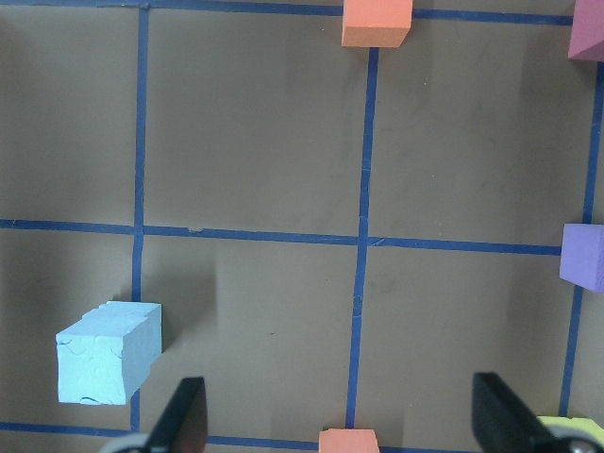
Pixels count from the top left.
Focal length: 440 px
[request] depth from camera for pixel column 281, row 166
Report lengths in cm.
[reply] approximately 46.5 cm
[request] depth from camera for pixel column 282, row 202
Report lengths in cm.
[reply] approximately 46.8 cm
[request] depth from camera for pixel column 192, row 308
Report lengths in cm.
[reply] approximately 48.2 cm
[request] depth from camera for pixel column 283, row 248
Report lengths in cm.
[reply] approximately 47.3 cm
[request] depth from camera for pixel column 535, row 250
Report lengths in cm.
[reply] approximately 46.6 cm
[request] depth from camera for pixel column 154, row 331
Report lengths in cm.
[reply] approximately 46.0 cm
